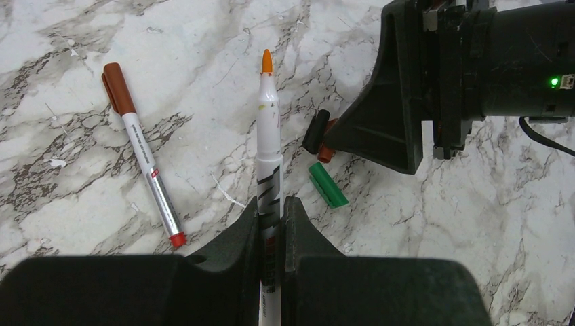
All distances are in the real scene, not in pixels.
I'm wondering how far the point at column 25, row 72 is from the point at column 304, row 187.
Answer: 217 millimeters
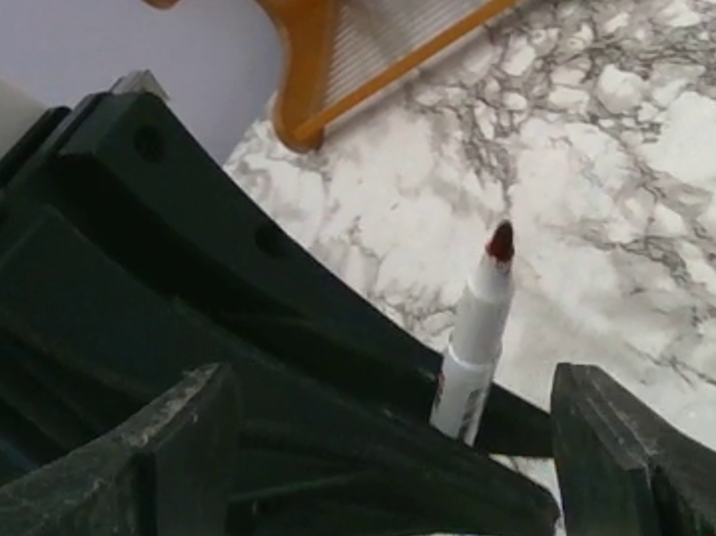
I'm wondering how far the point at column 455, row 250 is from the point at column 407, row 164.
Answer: 99 millimeters
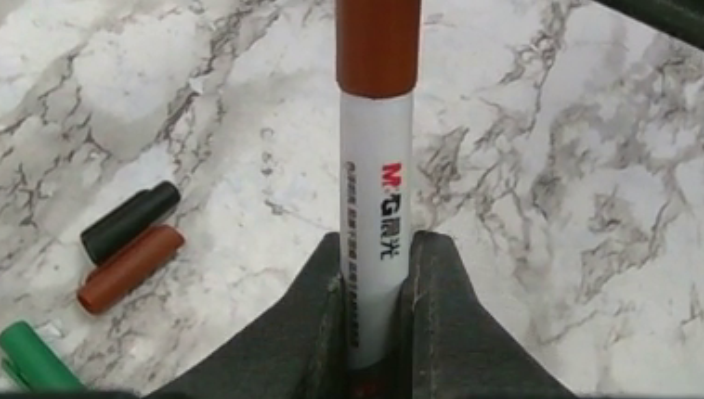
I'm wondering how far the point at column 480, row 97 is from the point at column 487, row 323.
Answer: 322 millimeters
